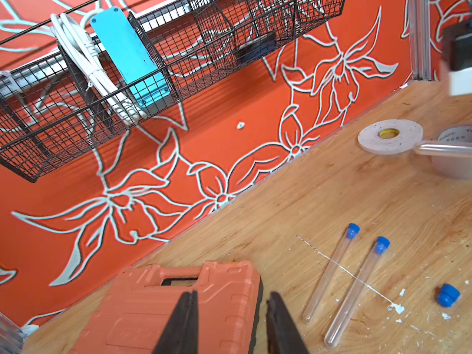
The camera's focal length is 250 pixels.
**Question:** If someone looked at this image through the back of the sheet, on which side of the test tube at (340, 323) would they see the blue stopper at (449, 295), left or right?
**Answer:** Left

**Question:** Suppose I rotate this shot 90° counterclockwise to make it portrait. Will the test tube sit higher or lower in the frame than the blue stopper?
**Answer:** Lower

